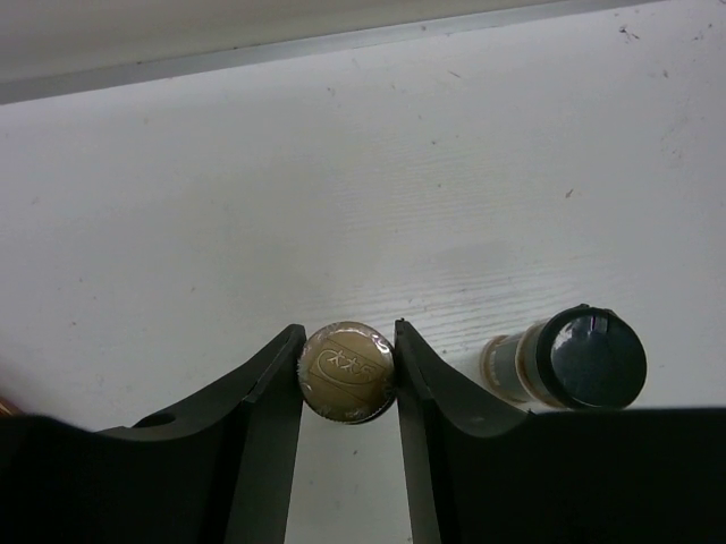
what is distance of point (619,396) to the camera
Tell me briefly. Point (619,396) has a depth from the camera of 163mm.
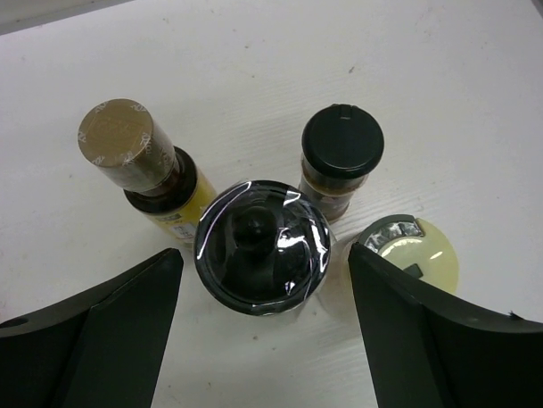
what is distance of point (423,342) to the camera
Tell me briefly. Point (423,342) has a depth from the camera of 75mm.
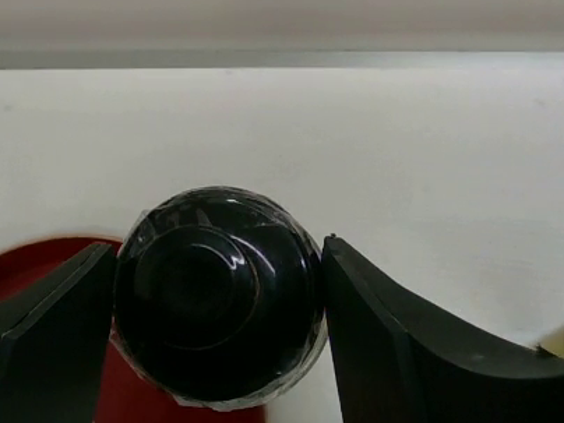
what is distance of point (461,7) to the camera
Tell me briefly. Point (461,7) has a depth from the camera of 417mm.
